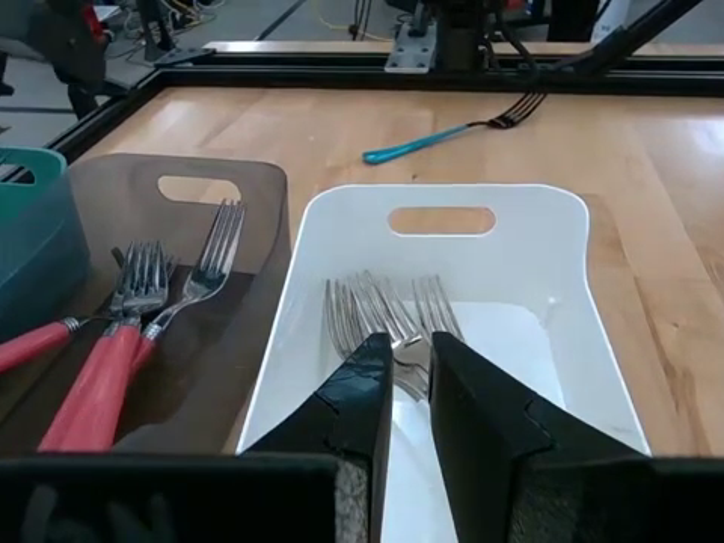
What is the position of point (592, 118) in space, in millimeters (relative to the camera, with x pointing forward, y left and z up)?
(487, -229, 152)

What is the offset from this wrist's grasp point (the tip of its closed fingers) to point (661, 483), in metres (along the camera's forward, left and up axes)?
(-0.074, -0.012, 0.005)

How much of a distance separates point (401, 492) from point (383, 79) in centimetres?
47.2

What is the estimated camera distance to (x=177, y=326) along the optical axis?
27.9 centimetres

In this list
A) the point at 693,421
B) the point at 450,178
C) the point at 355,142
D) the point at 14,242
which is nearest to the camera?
the point at 693,421

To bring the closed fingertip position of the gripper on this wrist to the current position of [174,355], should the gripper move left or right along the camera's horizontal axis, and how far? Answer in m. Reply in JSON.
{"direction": "left", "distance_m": 0.116}

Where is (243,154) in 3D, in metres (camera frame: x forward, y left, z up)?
(0.472, 0.114, 0.113)

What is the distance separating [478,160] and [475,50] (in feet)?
0.61

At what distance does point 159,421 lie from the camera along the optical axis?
0.25 metres

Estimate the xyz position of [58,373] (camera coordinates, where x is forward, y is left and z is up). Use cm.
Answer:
(27.6, 17.4, -5.8)

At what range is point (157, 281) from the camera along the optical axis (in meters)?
0.32

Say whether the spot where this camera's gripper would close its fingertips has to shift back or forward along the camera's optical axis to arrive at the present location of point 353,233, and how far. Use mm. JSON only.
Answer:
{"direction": "forward", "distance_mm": 154}

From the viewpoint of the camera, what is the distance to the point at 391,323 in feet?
0.91

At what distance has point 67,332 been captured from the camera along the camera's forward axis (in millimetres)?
258

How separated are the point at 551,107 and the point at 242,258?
379 mm

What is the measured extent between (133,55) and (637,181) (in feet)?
11.89

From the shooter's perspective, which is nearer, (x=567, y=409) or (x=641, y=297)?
(x=567, y=409)

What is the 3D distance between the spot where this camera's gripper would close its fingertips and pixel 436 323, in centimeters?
17.7

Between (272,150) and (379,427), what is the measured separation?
1.442 ft

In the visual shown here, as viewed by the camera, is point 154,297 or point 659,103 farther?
point 659,103

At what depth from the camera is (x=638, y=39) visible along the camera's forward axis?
499 mm

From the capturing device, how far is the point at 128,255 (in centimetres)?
32.8

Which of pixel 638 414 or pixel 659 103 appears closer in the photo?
pixel 638 414

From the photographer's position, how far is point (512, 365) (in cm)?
26.3

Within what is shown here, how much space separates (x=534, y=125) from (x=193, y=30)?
3.90 metres

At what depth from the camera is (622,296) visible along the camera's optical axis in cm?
30.4

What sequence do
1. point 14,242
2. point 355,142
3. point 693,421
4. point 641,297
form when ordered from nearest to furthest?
point 693,421
point 14,242
point 641,297
point 355,142
